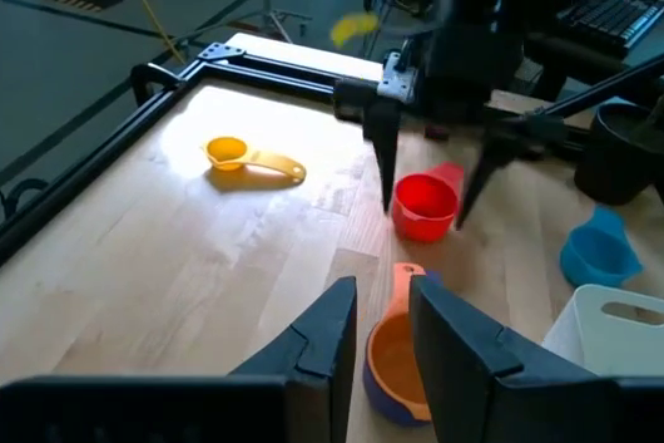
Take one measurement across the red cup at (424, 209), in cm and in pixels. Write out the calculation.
True size ≈ 8.7 cm
Edge pixels: (419, 241), (431, 169)
Size in the image = √((431 - 419)² + (241 - 169)²) = 73 px
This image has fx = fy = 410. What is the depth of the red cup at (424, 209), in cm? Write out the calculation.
Distance = focal length · true size / size in the image = 410 · 8.7 / 73 = 48.9 cm
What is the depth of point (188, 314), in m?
0.373
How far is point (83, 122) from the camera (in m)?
1.996
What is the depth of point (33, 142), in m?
1.851
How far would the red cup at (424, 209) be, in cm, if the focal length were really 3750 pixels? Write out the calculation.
Distance = focal length · true size / size in the image = 3750 · 8.7 / 73 = 446.9 cm
